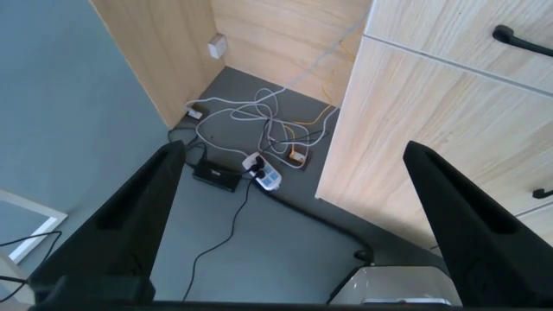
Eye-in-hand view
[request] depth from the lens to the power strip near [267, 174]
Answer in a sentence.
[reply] The estimated depth of the power strip near [267, 174] from the camera is 110.6 centimeters.
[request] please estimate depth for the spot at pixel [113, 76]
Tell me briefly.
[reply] The spot at pixel [113, 76] sits 136.6 centimeters from the camera.
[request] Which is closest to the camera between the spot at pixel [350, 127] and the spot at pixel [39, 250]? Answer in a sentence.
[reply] Comparing the spot at pixel [350, 127] with the spot at pixel [39, 250], the nearer to the camera is the spot at pixel [350, 127].
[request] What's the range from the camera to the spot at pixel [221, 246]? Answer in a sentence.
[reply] Relative to the camera, the spot at pixel [221, 246] sits at a depth of 101.6 centimeters.
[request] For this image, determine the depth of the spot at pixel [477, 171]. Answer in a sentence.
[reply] The photo places the spot at pixel [477, 171] at a depth of 57.9 centimeters.
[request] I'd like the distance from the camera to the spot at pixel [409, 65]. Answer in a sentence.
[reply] The z-distance from the camera to the spot at pixel [409, 65] is 46.3 centimeters.
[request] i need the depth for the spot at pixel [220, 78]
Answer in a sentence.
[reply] The estimated depth of the spot at pixel [220, 78] from the camera is 133.0 centimeters.
